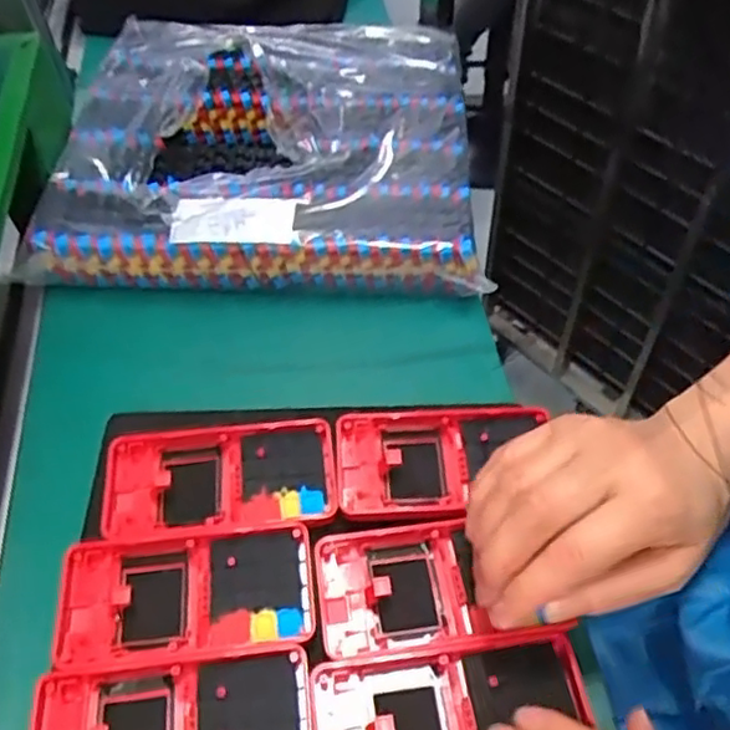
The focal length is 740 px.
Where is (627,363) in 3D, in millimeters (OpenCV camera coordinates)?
(386, -2, 1089)

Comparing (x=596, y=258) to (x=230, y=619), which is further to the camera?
(x=596, y=258)

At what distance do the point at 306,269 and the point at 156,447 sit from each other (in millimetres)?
158

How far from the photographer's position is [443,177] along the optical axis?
1.729 ft

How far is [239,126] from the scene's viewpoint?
614mm

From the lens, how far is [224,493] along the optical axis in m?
0.410

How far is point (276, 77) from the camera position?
23.94 inches

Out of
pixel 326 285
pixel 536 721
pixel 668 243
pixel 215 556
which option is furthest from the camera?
pixel 668 243

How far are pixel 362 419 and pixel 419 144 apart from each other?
235mm

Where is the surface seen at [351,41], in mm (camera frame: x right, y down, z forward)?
(-12, -278, 635)

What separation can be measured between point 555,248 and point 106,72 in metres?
0.659

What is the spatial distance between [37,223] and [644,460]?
16.25 inches

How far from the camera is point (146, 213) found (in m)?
0.489

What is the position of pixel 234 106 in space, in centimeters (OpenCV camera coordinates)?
(-10.6, -21.0, 60.0)

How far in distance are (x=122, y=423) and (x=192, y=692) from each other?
0.170m

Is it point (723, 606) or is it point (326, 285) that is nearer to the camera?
point (723, 606)

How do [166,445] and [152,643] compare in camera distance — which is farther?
[166,445]

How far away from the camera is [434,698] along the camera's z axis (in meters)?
0.342

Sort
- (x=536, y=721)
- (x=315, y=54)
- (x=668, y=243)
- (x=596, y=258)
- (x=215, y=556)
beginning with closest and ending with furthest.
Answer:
(x=536, y=721) → (x=215, y=556) → (x=315, y=54) → (x=668, y=243) → (x=596, y=258)

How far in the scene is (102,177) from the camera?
0.537m

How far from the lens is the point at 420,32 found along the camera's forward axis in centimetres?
64.1

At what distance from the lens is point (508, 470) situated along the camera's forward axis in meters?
0.335

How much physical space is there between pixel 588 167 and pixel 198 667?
2.633ft
